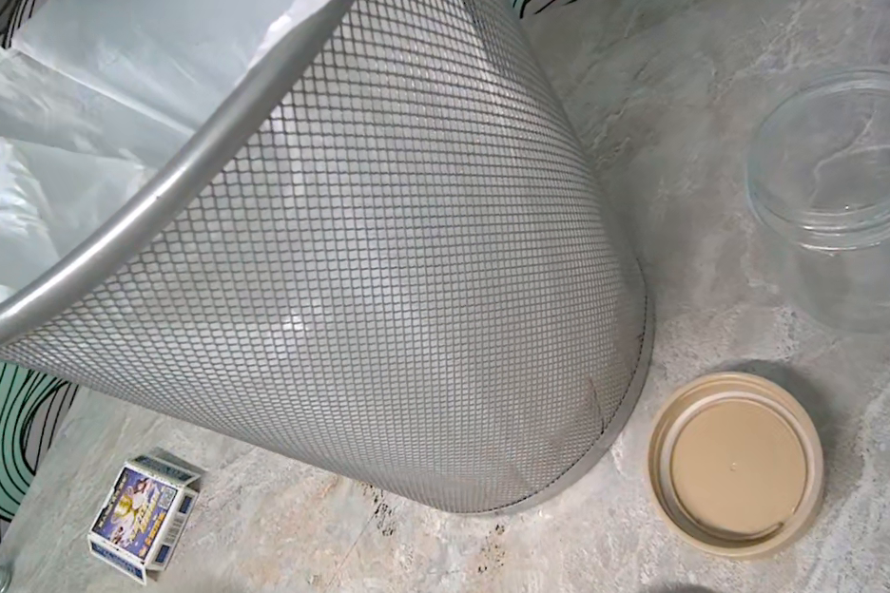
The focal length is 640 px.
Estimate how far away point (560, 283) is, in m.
0.28
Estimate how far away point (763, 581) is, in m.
0.30
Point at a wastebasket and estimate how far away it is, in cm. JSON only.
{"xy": [364, 291], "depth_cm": 20.8}
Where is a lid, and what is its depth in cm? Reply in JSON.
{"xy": [738, 453], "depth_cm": 32.5}
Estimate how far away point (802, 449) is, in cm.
30.9
